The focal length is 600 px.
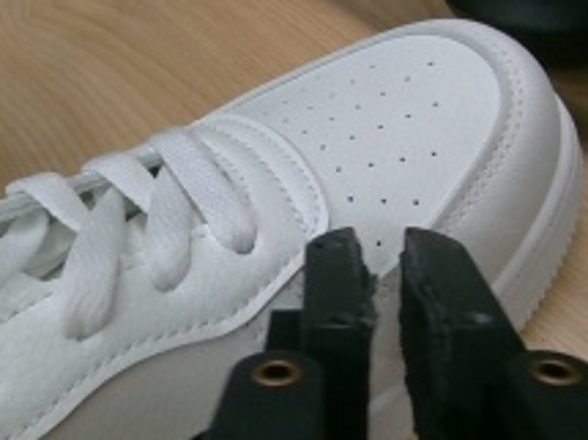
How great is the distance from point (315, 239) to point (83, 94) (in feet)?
0.744

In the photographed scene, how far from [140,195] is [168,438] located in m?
0.042

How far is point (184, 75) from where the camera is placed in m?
0.277

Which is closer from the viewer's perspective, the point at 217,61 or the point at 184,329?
the point at 184,329

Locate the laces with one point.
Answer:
[97,241]

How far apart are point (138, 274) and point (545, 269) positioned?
9.9 cm

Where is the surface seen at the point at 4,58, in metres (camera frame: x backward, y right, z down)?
(-0.340, -0.158, -0.088)

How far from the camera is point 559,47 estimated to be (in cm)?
18.0

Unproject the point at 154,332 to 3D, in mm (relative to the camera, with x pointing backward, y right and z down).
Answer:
(-88, -20, 17)

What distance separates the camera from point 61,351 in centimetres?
8.3

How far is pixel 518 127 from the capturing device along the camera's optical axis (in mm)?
126

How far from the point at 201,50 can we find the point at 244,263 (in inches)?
8.26

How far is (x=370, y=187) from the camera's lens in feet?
0.388

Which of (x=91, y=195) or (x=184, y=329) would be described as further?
(x=91, y=195)

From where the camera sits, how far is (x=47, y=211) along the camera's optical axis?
0.103m

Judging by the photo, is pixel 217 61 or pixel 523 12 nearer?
pixel 523 12

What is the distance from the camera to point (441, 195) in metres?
0.113

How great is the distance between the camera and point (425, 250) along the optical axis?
9.4 centimetres
